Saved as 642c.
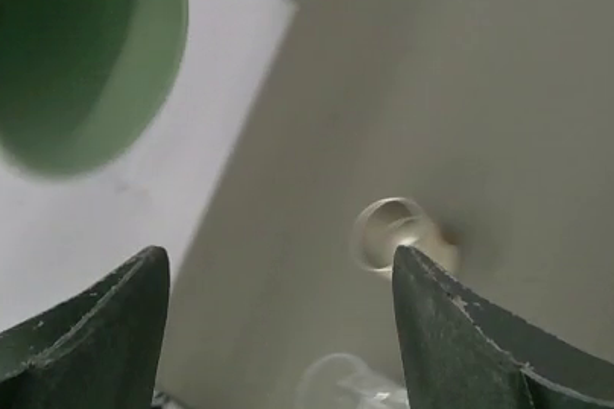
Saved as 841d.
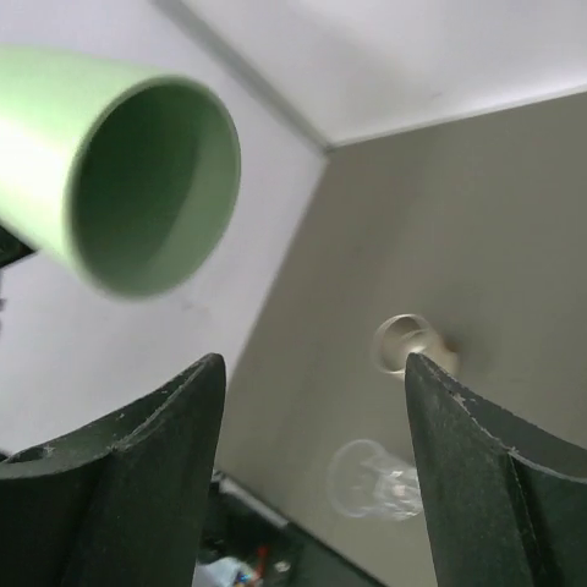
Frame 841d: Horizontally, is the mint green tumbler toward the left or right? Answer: left
